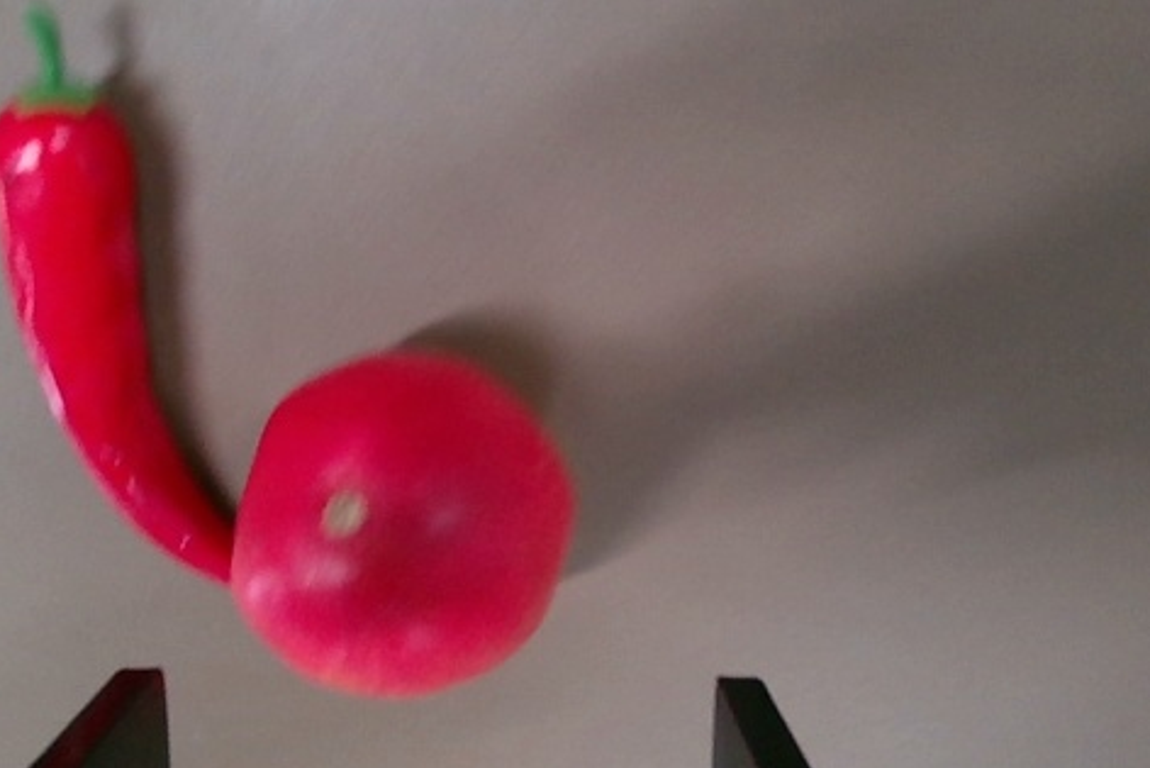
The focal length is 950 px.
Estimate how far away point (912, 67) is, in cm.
19.9
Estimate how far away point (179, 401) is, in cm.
26.7
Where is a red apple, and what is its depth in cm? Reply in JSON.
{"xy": [410, 496], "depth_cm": 18.7}
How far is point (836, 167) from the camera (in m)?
0.210
